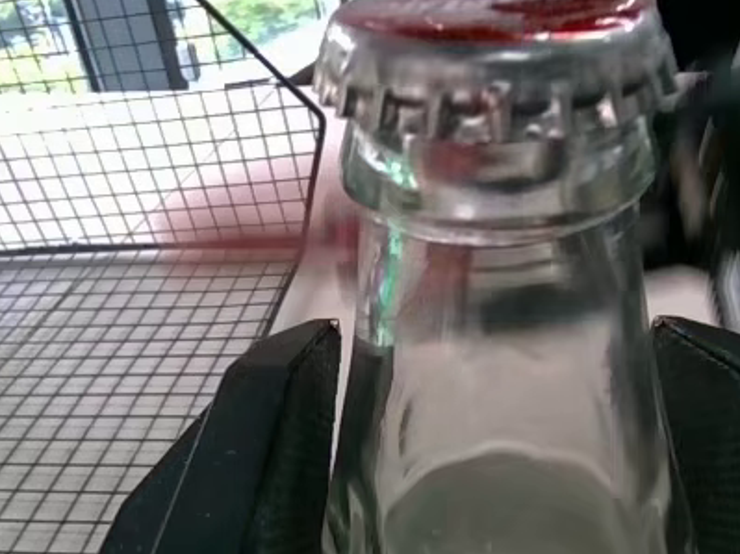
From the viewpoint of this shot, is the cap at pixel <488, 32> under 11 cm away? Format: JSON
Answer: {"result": true}
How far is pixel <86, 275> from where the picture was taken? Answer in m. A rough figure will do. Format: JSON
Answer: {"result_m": 0.40}
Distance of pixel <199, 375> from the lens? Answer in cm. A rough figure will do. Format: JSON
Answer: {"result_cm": 31}
